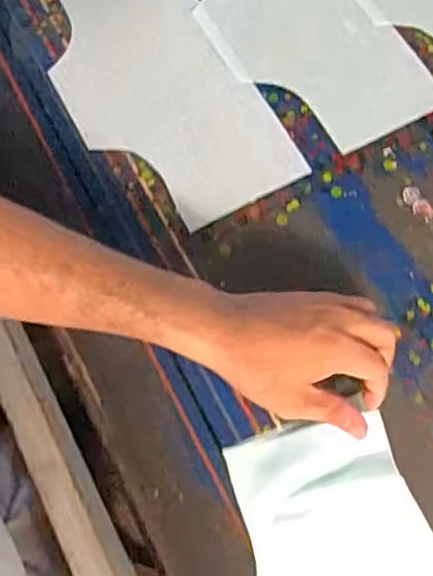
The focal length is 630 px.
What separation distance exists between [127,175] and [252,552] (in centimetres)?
33.1

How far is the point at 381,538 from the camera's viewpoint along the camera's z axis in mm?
469

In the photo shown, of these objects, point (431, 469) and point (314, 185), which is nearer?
point (431, 469)

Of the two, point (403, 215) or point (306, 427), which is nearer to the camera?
point (306, 427)

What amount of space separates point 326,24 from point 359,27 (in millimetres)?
33

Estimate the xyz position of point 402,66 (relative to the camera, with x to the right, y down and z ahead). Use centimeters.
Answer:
(18.2, -21.7, 59.7)

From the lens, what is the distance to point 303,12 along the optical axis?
24.17 inches

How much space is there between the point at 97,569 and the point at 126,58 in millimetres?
447

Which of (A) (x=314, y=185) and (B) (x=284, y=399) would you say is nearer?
(B) (x=284, y=399)

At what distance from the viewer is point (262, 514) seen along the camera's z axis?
0.48 metres

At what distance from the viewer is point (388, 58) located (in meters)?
0.60

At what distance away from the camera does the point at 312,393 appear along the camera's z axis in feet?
1.44

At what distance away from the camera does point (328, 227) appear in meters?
0.55

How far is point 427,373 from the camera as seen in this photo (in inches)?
20.05

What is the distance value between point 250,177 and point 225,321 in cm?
18.1

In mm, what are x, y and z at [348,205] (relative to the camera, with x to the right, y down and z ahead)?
(119, -74, 555)

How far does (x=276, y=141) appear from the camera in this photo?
576mm

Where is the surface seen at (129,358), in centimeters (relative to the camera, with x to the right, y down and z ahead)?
(-7.0, 5.7, 52.0)

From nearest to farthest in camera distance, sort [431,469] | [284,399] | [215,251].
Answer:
[284,399] < [431,469] < [215,251]

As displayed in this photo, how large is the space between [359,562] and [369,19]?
49.7cm

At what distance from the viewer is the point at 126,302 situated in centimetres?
42.1

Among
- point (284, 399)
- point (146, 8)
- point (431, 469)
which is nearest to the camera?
point (284, 399)

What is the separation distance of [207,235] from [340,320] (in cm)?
15.9
